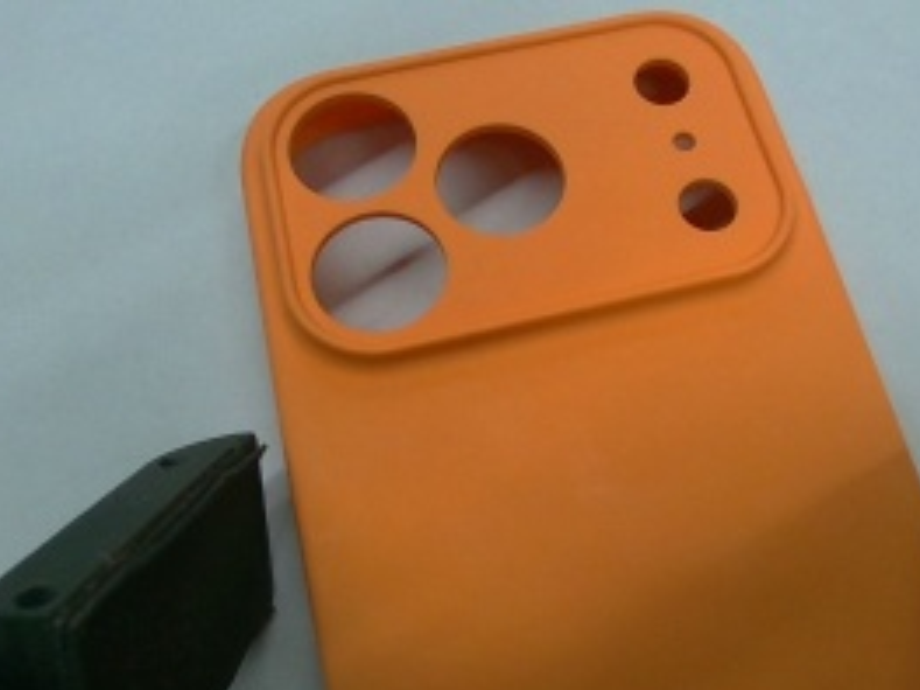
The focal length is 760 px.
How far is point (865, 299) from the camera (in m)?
0.112
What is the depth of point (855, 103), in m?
0.122
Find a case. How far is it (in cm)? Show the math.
Pixel: (627, 527)
Edges: (301, 524), (893, 419)
Size in the image = sqrt((893 - 301)^2 + (524 - 419)^2) = 601 px
Physical size: about 7.4 cm
Depth = focal length * physical size / size in the image = 760 * 7.4 / 601 = 9.4 cm
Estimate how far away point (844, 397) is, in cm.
9.6
